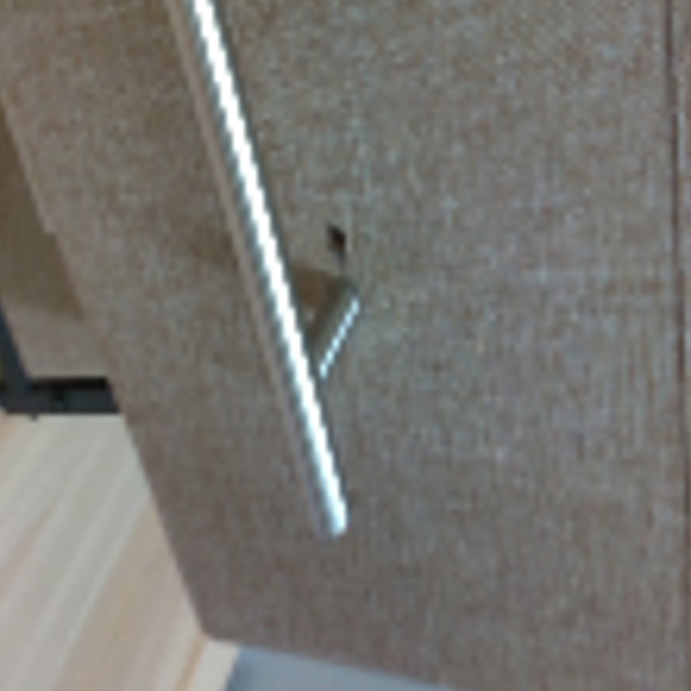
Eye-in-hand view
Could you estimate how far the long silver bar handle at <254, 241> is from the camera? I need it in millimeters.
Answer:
184 millimeters.
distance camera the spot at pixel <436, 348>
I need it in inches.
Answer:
8.6 inches.
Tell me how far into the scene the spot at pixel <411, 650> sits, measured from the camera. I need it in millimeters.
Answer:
288 millimeters.
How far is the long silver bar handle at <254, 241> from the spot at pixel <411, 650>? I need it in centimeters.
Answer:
15.3 centimeters.
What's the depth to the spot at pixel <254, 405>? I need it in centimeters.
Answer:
26.0 centimeters.
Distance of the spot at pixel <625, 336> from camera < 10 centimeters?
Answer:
No.
